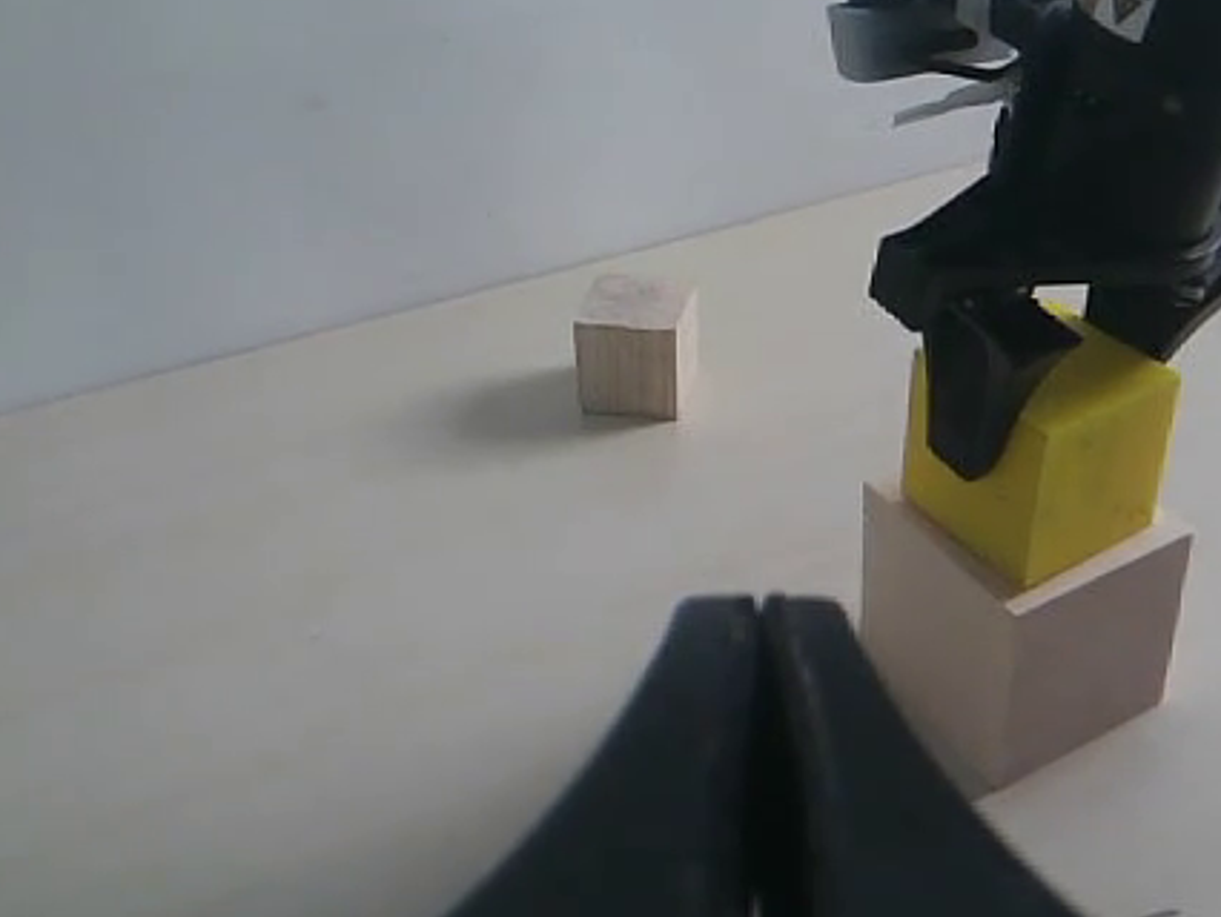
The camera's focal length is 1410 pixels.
### Seen from the camera, in which direction would pushing the yellow cube seen at (1070, 491) sideways never bring it nearer to the smaller pale wood cube seen at (637, 325): left or right?
right

### Suppose a laser rangefinder on the camera measures both. Which reflection returns later, the yellow cube seen at (1070, 491) or the smaller pale wood cube seen at (637, 325)?
the smaller pale wood cube

### From the camera's view, which side of the yellow cube seen at (1070, 491) should I push, right or left, to slide it toward the smaller pale wood cube seen at (637, 325)?
right

### Right or left: which direction should I push the largest pale wood cube seen at (1007, 677) to close its gap with the photo's centre line?
left

### Suppose a cable pulls the yellow cube seen at (1070, 491) and the smaller pale wood cube seen at (637, 325) toward the lens at the same speed. Does the yellow cube seen at (1070, 491) arrive first?
yes

